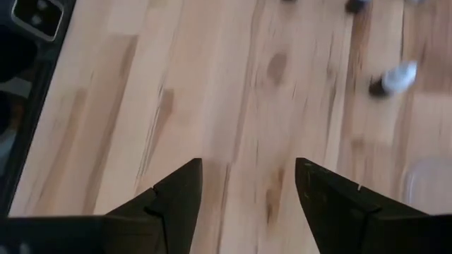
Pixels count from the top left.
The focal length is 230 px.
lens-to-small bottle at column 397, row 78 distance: 6.9 in
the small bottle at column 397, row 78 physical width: 0.8 in
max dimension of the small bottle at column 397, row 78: 1.8 in
